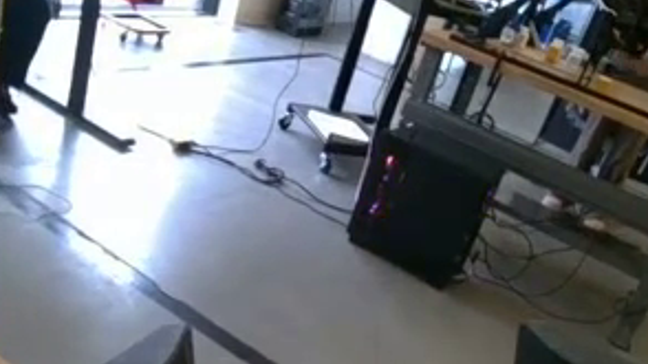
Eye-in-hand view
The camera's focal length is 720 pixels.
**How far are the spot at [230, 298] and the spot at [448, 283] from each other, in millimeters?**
Approximately 950 millimeters

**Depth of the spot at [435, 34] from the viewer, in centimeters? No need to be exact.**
Approximately 304 centimeters

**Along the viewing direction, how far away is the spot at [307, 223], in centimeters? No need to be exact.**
Approximately 292 centimeters

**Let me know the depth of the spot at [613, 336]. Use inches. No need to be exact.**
Approximately 110 inches

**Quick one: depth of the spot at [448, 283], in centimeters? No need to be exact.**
Approximately 280 centimeters

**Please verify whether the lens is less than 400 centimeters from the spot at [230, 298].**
Yes

